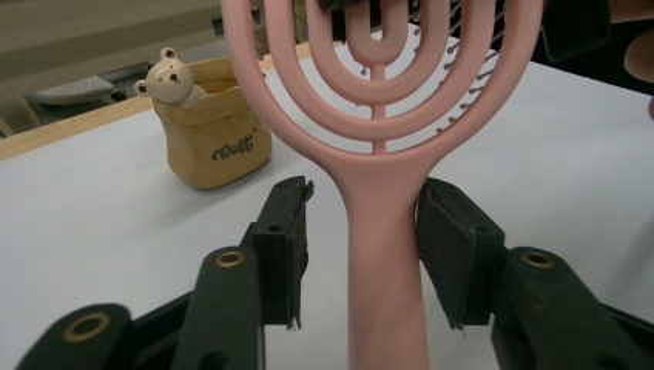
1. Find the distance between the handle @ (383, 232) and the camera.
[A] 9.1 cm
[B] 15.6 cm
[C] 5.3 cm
[A] 9.1 cm
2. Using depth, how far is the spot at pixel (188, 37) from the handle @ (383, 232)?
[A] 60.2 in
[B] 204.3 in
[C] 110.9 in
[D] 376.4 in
[A] 60.2 in
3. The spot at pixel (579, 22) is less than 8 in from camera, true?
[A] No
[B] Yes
[B] Yes
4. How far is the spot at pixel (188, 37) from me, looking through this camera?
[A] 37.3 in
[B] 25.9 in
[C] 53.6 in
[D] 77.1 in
[C] 53.6 in
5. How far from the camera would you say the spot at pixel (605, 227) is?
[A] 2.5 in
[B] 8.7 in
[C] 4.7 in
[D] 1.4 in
[B] 8.7 in
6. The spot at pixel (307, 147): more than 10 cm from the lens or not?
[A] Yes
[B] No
[B] No
